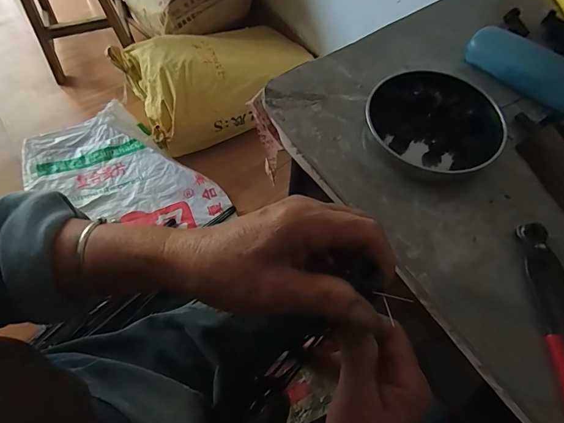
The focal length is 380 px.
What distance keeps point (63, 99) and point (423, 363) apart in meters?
1.626

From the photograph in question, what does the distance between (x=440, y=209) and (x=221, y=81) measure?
3.533 feet

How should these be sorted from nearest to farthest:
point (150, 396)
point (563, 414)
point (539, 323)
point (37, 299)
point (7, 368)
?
point (7, 368), point (37, 299), point (563, 414), point (539, 323), point (150, 396)

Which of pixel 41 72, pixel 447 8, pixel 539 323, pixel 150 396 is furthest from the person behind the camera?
pixel 41 72

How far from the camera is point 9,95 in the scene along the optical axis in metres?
1.568

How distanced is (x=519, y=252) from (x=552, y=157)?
11.5 cm

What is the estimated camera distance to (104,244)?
0.756 ft

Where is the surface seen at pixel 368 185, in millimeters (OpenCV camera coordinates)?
(90, -26, 399)

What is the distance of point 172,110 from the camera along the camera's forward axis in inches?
48.55

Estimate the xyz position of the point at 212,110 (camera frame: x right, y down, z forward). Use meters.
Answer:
(-0.234, -0.335, 1.283)

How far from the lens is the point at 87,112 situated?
1.535 metres

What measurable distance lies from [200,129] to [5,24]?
1295 millimetres

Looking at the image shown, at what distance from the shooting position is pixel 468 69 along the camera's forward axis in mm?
482

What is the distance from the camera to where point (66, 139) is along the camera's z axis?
139.7 cm

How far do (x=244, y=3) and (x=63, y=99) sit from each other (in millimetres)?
838

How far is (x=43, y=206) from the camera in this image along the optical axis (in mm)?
259

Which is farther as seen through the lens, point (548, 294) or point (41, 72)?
point (41, 72)

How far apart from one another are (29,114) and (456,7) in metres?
1.600

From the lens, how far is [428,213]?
381 mm

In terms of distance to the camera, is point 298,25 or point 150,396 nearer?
point 150,396

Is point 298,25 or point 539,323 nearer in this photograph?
point 539,323

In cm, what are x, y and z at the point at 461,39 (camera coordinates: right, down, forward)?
(23.3, -22.3, 50.9)

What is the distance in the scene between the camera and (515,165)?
0.412m
